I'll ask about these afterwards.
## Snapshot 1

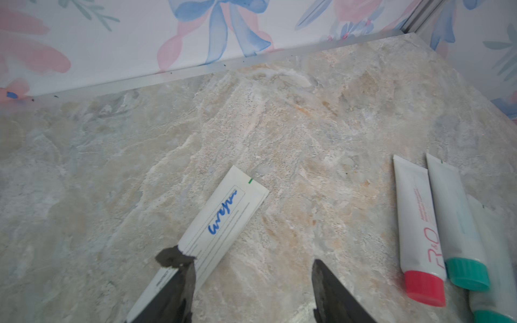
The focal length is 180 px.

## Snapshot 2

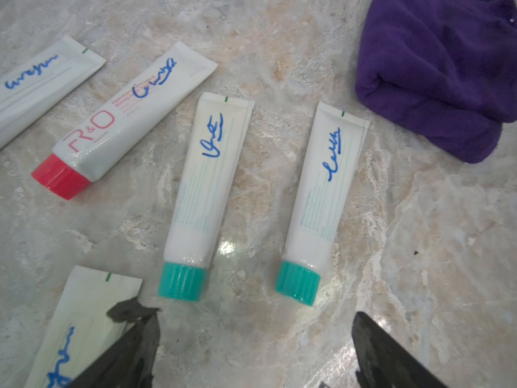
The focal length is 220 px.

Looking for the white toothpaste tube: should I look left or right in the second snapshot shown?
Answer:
left
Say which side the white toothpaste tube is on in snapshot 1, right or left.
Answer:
right
